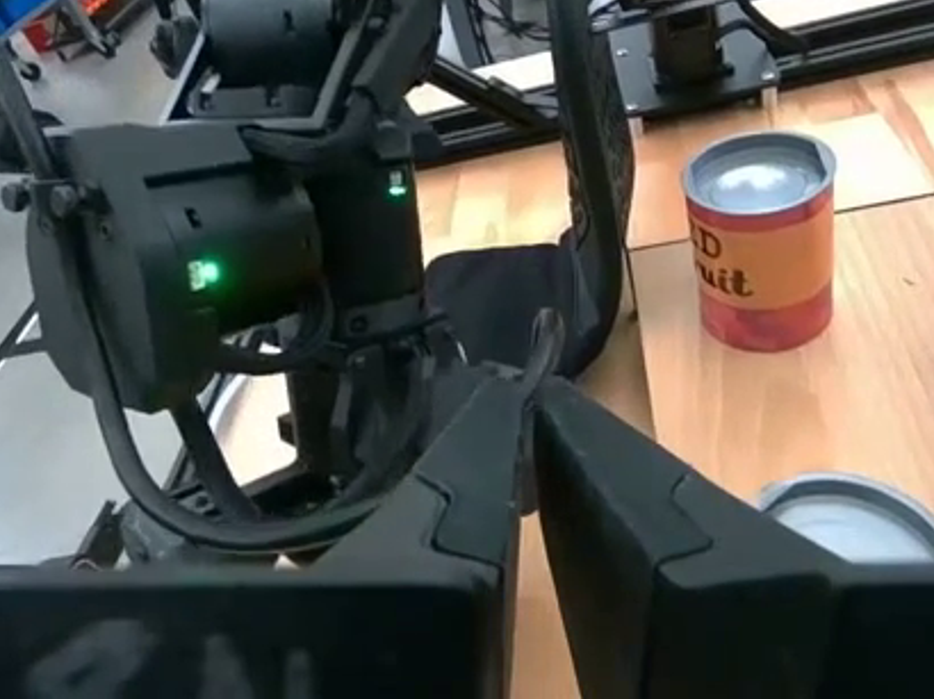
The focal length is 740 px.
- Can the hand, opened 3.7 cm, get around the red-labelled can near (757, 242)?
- no
